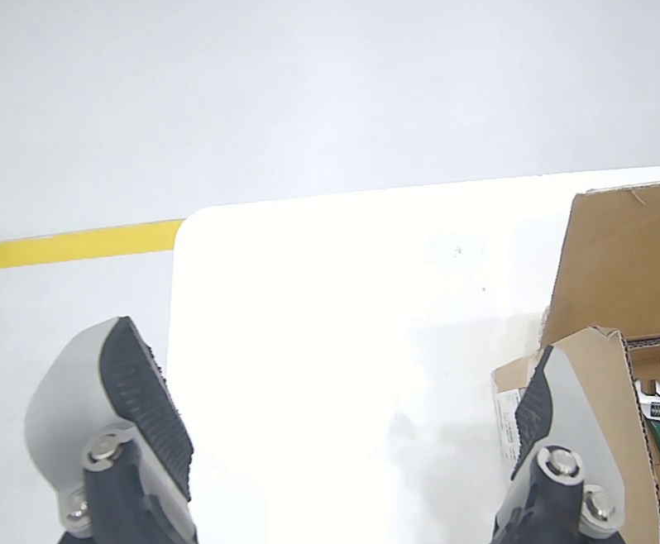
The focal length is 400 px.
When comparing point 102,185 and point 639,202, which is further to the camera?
point 102,185

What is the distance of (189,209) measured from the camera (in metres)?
1.325

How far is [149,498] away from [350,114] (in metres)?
1.389

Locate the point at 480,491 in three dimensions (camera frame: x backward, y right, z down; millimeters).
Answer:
(-385, 162, 233)

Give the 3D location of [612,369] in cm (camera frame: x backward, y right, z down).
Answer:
(-16.6, 12.7, 4.3)

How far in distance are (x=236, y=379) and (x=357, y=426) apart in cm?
15.6

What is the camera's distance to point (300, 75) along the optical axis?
142.6 centimetres

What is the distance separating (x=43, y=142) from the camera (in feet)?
4.987

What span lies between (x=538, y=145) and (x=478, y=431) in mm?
1087

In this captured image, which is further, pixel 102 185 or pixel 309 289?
pixel 102 185

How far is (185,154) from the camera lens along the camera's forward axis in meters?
1.397

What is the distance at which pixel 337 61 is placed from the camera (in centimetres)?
142.2

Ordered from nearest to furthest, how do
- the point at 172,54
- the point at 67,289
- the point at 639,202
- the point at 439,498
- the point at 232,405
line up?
the point at 639,202, the point at 439,498, the point at 232,405, the point at 67,289, the point at 172,54

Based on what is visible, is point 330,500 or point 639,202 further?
point 330,500

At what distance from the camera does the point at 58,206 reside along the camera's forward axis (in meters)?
1.419

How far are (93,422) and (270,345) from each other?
1.290 feet

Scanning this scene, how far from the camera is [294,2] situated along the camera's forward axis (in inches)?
60.48

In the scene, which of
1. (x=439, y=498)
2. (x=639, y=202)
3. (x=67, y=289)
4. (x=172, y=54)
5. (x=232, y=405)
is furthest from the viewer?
(x=172, y=54)

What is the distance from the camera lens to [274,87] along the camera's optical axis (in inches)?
56.20

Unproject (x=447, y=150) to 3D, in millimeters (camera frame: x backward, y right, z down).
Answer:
(-1253, 358, -370)

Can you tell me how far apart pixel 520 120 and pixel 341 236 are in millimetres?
1027

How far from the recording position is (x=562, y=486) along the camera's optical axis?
0.070m

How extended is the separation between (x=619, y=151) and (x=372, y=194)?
1.068 meters
